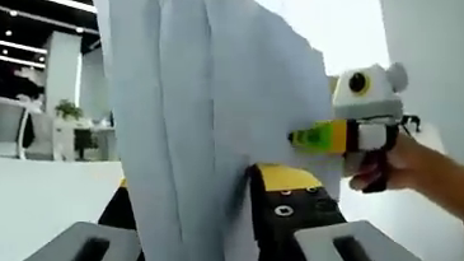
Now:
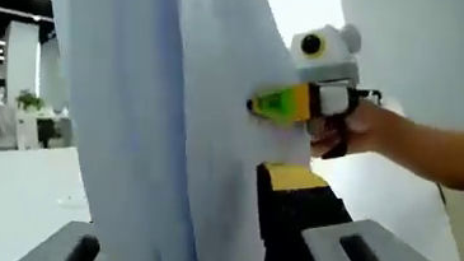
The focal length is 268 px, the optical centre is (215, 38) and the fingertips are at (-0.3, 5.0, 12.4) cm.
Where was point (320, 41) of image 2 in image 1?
[366, 80]
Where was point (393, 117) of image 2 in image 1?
[430, 155]
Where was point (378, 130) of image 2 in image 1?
[416, 168]
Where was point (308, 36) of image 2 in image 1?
[356, 74]
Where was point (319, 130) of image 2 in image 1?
[358, 164]
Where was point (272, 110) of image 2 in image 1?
[311, 143]
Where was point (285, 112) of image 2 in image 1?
[322, 145]
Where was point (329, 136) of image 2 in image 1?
[370, 171]
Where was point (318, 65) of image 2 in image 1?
[362, 103]
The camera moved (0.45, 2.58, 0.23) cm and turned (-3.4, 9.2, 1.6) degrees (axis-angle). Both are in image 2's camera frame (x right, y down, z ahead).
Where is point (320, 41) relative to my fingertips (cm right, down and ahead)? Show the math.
In image 1: (366, 80)
Lens distortion: too large to triangulate
Estimated depth ≈ 26.6 cm
Right of the camera ≈ 11.1 cm
Down from the camera ≈ 0.3 cm
Offset = (right, down, depth) − fingertips = (11.1, 0.3, 26.6) − (-0.3, 5.0, 12.4) = (11.4, -4.7, 14.2) cm
Between the fingers? no
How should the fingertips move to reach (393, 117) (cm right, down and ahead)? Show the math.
In image 1: (430, 155)
Lens distortion: too large to triangulate
Estimated depth ≈ 26.2 cm
Right of the camera ≈ 21.6 cm
Down from the camera ≈ 9.5 cm
Offset = (right, down, depth) − fingertips = (21.6, 9.5, 26.2) − (-0.3, 5.0, 12.4) = (21.9, 4.5, 13.8) cm
Between the fingers? no
